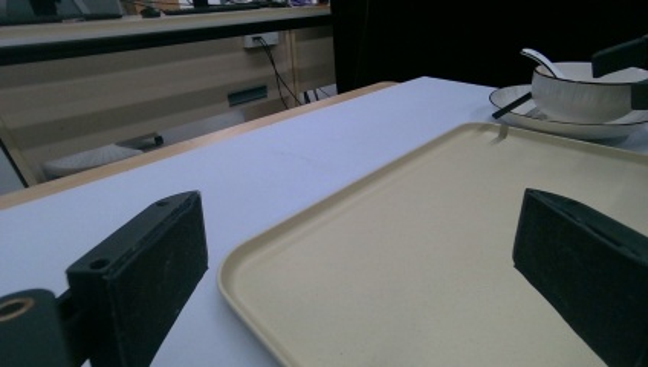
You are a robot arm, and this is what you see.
**Pixel column 139, row 127 vs pixel column 318, row 315: is the first one nearer the camera? Yes or no?**
No

**Please estimate how far pixel column 318, row 220 lies from pixel column 318, row 315. (in millimetres) Roughly is fine. Tell me briefly.**
93mm

**Which of pixel column 95, row 57 or pixel column 87, row 228 is the shorter distance from the camera? Tell me briefly.**
Pixel column 87, row 228 is closer.

